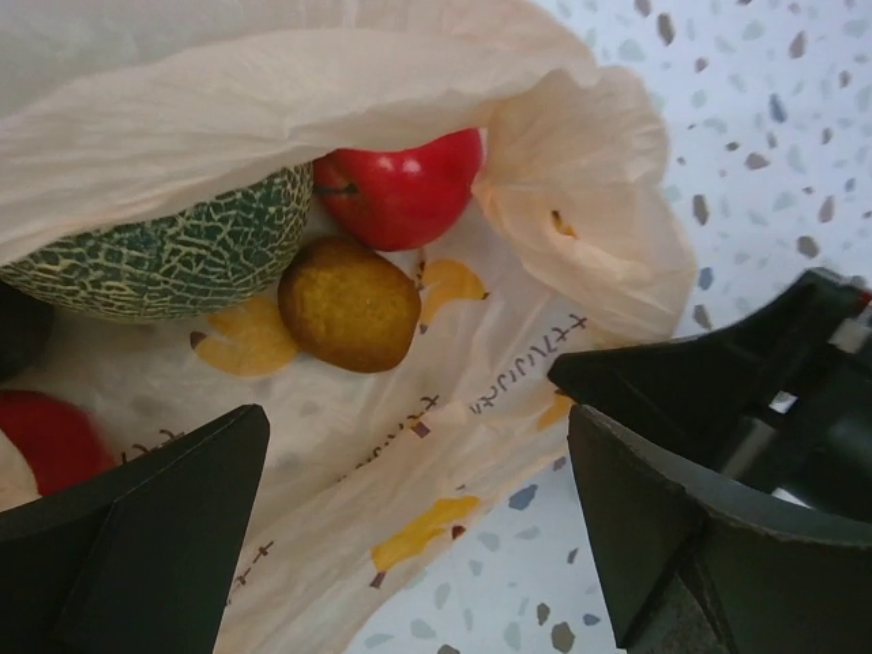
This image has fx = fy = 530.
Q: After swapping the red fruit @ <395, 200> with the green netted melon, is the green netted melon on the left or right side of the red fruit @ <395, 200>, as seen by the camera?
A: right
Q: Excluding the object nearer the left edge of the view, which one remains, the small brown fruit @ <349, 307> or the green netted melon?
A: the small brown fruit
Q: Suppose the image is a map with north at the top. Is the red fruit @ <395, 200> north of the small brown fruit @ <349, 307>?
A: yes
